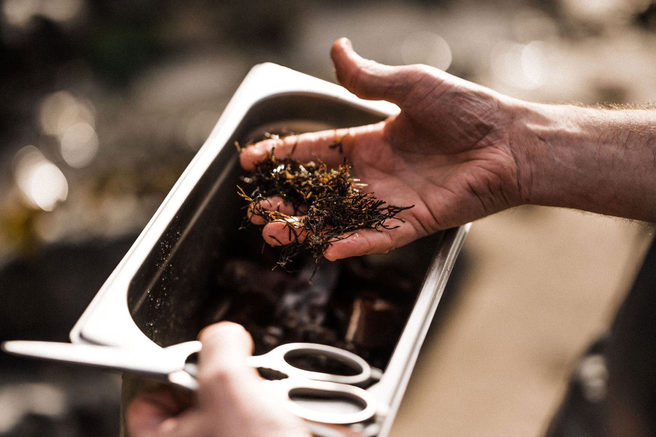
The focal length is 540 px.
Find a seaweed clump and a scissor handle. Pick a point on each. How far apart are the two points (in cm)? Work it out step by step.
Seaweed clump: pixel (315, 203), depth ≈ 31.5 cm
Scissor handle: pixel (314, 350), depth ≈ 29.3 cm
Gap in the image plane ≈ 8.0 cm
Depth gap = 31.5 - 29.3 = 2.2 cm
Total distance = √(gap in the image plane² + depth gap²) = √(8.0² + 2.2²) = 8.3 cm
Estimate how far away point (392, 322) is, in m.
0.333
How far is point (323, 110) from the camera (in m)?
0.376
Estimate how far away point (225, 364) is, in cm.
22.6
